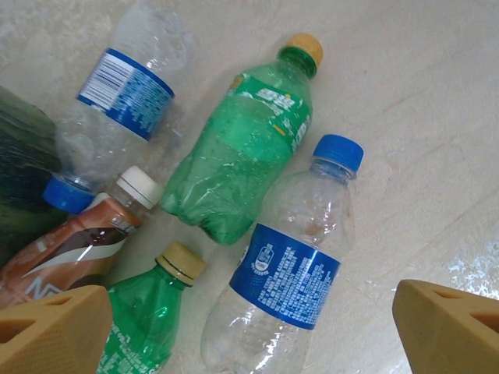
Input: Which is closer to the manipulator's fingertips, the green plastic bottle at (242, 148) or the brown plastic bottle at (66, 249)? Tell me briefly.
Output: The green plastic bottle sits closer.
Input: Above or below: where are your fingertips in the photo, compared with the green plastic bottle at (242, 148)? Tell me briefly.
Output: The fingertips appear below the green plastic bottle at (242, 148) in the photo.
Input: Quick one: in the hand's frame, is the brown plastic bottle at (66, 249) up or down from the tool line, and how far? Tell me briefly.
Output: Move the gripper 4.9 cm down.
